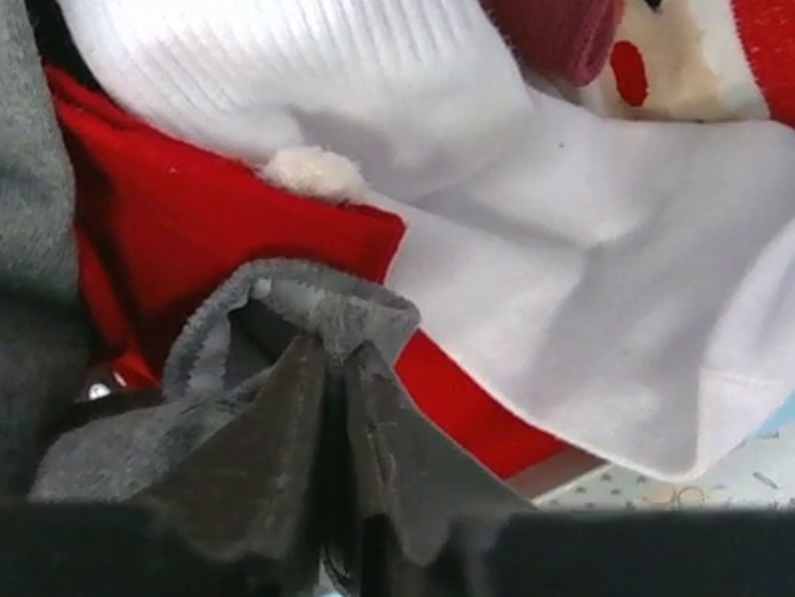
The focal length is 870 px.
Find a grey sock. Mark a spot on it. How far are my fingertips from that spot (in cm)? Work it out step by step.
Where the fingertips would meet: pixel (336, 354), depth ≈ 14.9 cm
Grey sock: pixel (282, 298), depth ≈ 14.8 cm
Ahead = object depth − fingertip depth = 14.8 − 14.9 = -0.1 cm
Right of the fingertips ≈ -0.9 cm
Down from the fingertips ≈ -1.0 cm
Total distance = √(ahead² + right² + down²) = √((-0.1)² + (-0.9)² + (-1.0)²) = 1.3 cm
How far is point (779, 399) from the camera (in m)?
0.167
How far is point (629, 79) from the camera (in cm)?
20.2
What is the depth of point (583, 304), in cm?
20.1
